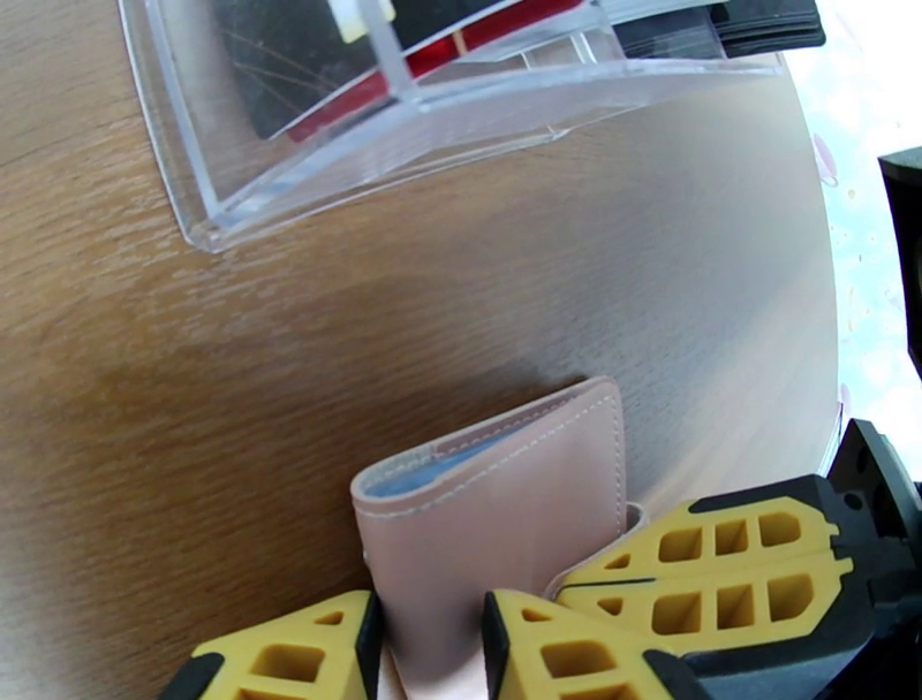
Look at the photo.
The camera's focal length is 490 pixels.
Input: What translation, sideways and vertical only, points the jaws at the pink card holder at (507, 507), in centimeters?
Output: 1.0 centimetres right, 1.9 centimetres up
Input: How far does the TCP still need to travel forward to reach the level of the pink card holder at (507, 507), in centimeters?
Output: 0.8 centimetres
